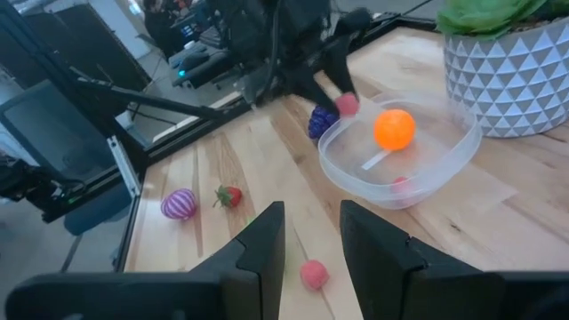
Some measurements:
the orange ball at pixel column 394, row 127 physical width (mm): 51
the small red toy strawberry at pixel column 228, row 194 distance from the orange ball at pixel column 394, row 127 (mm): 258
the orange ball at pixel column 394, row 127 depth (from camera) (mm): 366
